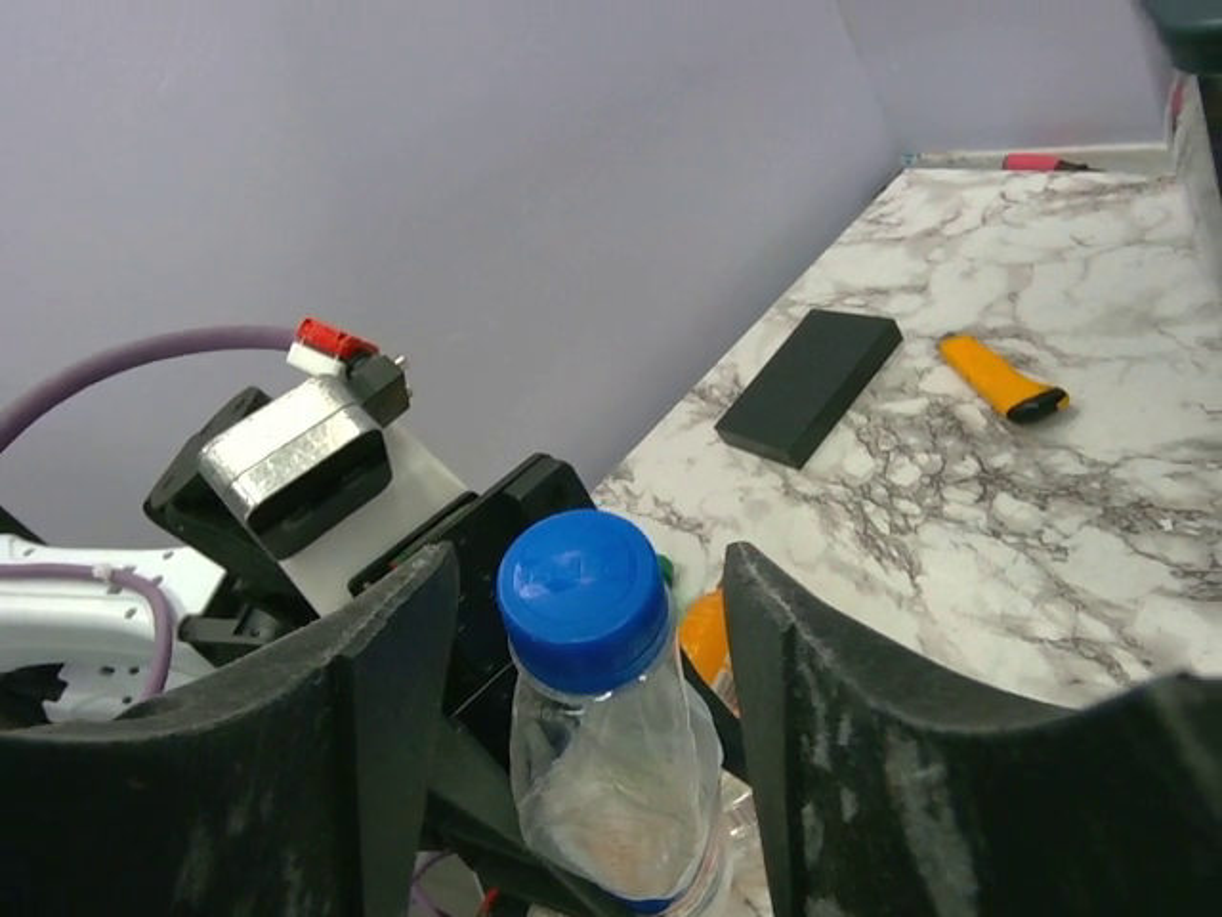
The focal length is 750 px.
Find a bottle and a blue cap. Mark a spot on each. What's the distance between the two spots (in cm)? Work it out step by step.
Bottle: at (613, 740), depth ≈ 16.0 cm
Blue cap: at (579, 581), depth ≈ 14.6 cm
Difference across the image ≈ 3.7 cm
Depth difference = 16.0 - 14.6 = 1.4 cm
Distance = √(difference across the image² + depth difference²) = √(3.7² + 1.4²) = 4.0 cm
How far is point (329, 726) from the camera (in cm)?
7.9
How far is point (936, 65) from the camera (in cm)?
76.6
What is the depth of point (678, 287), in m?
0.817
